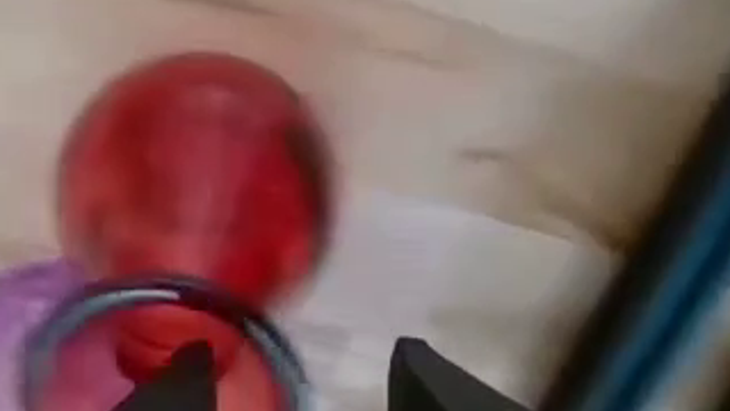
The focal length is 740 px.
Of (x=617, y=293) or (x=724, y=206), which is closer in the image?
(x=724, y=206)

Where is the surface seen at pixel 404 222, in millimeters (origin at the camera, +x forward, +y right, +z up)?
(210, 10, -5)

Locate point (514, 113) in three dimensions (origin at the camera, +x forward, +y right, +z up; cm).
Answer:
(19.9, 3.7, 2.3)

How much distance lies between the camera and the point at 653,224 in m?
0.213

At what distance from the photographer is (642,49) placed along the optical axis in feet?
0.640

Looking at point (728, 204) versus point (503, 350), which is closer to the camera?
point (728, 204)

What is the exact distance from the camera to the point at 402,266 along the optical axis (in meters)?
0.216

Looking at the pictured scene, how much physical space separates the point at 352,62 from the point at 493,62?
0.115 feet

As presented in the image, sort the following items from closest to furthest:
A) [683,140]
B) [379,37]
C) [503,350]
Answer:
1. [379,37]
2. [683,140]
3. [503,350]

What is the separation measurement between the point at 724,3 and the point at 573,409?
0.116 metres

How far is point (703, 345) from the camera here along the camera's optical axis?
0.733 ft

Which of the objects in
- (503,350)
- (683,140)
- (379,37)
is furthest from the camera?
(503,350)

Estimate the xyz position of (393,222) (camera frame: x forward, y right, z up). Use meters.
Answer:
(0.209, 0.007, -0.005)

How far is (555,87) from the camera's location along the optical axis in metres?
0.197

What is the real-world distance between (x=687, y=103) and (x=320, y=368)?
0.124 meters

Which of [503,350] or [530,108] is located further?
[503,350]

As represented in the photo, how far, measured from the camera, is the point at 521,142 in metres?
0.203

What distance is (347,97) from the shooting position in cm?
19.2

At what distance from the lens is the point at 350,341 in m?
0.225

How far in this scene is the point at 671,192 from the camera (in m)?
0.210

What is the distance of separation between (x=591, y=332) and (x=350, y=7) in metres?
0.119

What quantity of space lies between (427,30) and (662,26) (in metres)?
0.056
